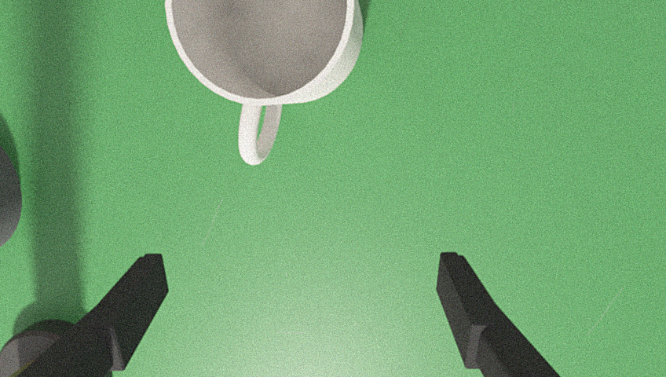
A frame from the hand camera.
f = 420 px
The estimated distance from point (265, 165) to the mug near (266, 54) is 7.5 centimeters.
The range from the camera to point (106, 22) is 29.0 centimeters.
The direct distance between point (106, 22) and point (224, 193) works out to 14.2 centimeters.
